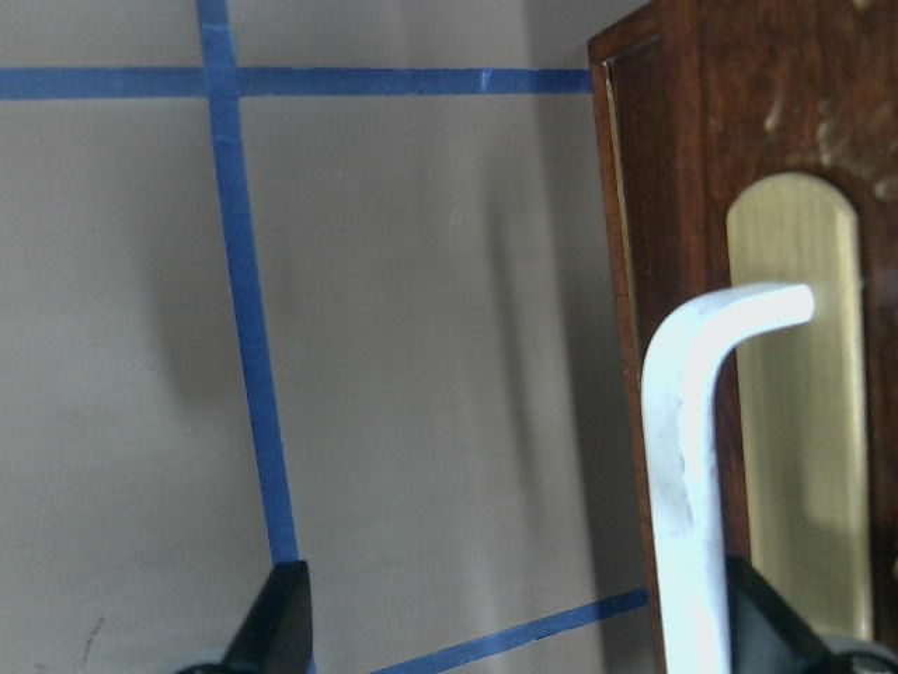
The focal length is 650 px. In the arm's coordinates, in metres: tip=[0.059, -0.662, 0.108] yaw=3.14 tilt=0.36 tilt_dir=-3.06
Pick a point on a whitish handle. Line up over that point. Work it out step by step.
Whitish handle: at (691, 344)
Spot straight below the gripper: (388, 461)
Error right in the image ≈ 0.032 m
Error up in the image ≈ 0.057 m
Image right, in the arm's axes = (cos(yaw), sin(yaw)) = (cos(3.14), sin(3.14)) = (-1.000, 0.002)
Image up, in the arm's axes = (-sin(yaw), cos(yaw)) = (-0.002, -1.000)
Move = error right × image right + error up × image up = 0.032 × (-1.000, 0.002) + 0.057 × (-0.002, -1.000) = (-0.032, -0.057) m
New position = tip + move = (0.059, -0.662) + (-0.032, -0.057) = (0.027, -0.719) m
Length of the move = √((-0.032)² + (-0.057)²) = 0.065 m
Lined up already (within 0.02 m)? 0.065 ≥ 0.02, so no
